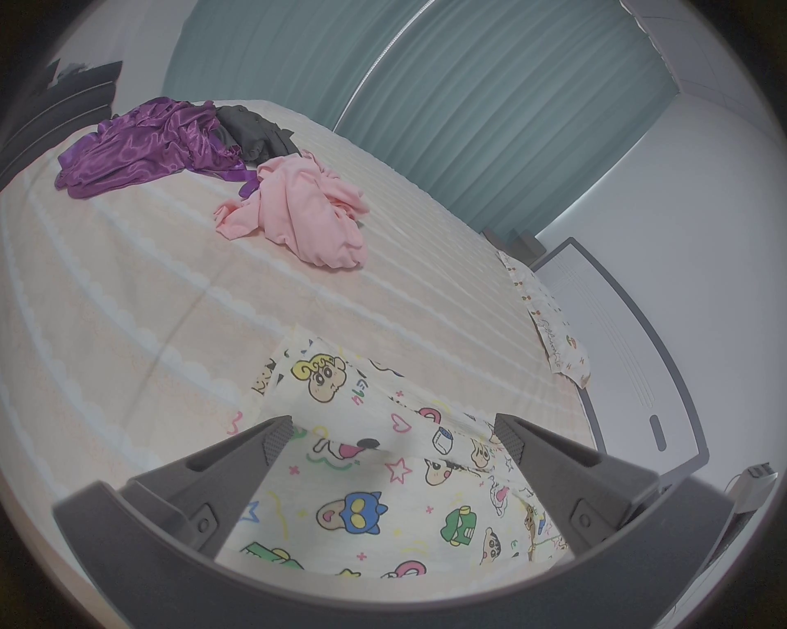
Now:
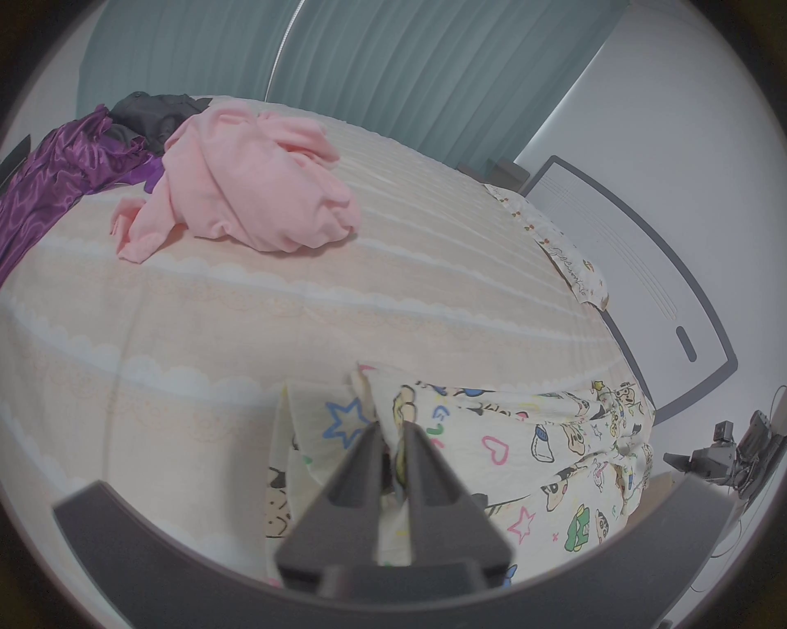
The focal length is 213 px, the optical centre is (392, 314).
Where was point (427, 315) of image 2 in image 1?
[387, 327]
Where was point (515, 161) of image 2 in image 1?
[537, 236]
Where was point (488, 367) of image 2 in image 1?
[418, 373]
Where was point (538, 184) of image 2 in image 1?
[551, 261]
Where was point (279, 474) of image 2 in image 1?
[273, 363]
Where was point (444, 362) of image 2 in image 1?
[386, 355]
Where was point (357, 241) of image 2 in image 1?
[360, 271]
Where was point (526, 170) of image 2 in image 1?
[544, 247]
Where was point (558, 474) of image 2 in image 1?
[445, 461]
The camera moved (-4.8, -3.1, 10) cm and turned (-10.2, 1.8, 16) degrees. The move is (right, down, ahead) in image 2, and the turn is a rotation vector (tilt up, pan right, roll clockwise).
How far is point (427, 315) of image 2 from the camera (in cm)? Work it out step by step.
In image 1: (387, 327)
Lens distortion: small
Without the rotation = (387, 327) rotated by (10.2, -1.8, -16) degrees = (379, 291)
Disparity in x = 379 - 427 = -48 px
Pixels from centre = 379 - 392 = -13 px
Depth = (focal length * move right - pixels from centre * move ahead) / disparity = (213 * (-4.8) - (-13) * 10) / (-48) = (-1022.4 - (-130)) / (-48) = -892.4 / (-48) = 18.6 cm
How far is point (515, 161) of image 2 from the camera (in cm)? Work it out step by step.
In image 1: (537, 236)
Lens distortion: too large to triangulate
Depth by eye ≈ 122.2 cm
